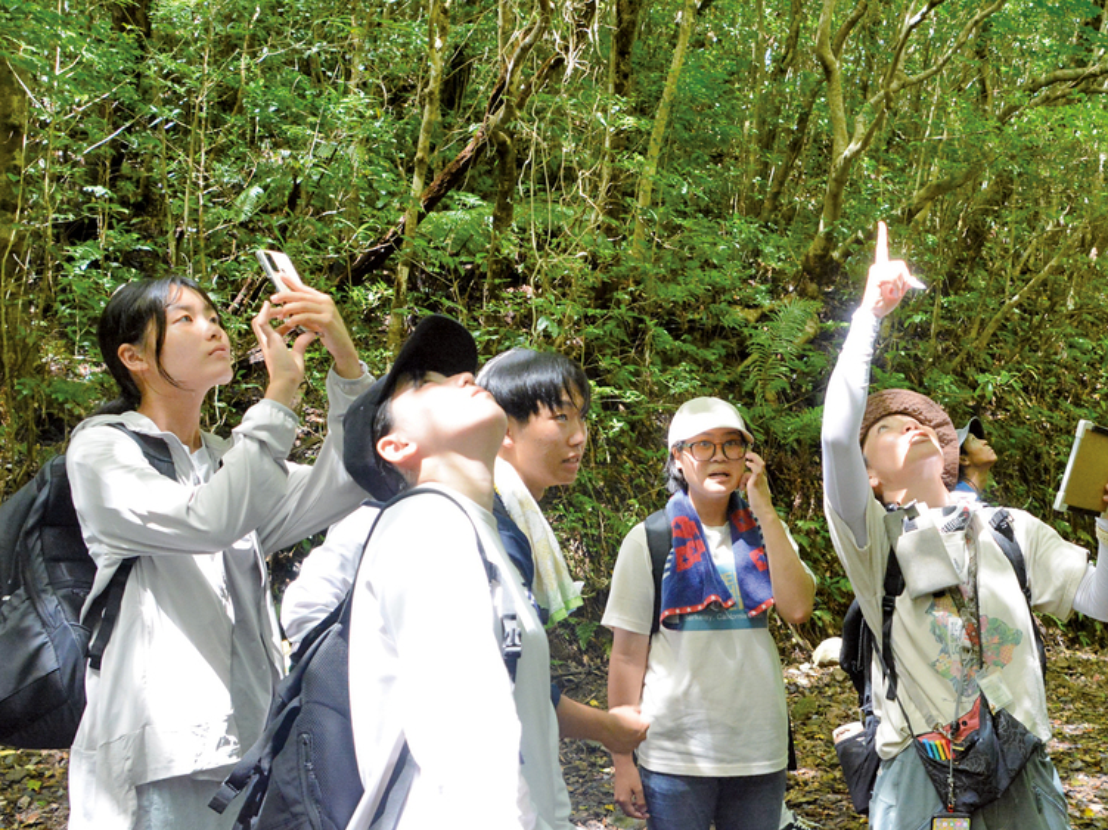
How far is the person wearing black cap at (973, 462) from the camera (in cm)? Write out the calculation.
Opposite edges: (977, 416), (975, 495)
Physical size ≈ 32.0 cm
Size in the image = √((977 − 975)² + (495 − 416)²) = 79 px
Focal length ≈ 990 px
Depth = focal length × physical size / size in the image = 990 × 32.0 / 79 = 401.0 cm
